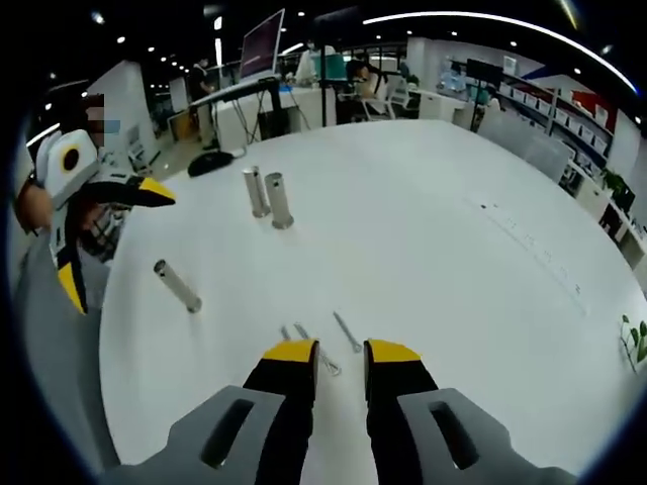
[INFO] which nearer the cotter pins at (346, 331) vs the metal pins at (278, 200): cotter pins
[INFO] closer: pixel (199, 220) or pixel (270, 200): pixel (270, 200)
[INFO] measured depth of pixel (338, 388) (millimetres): 128
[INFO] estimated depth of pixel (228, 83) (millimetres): 2998
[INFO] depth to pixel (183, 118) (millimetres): 3110
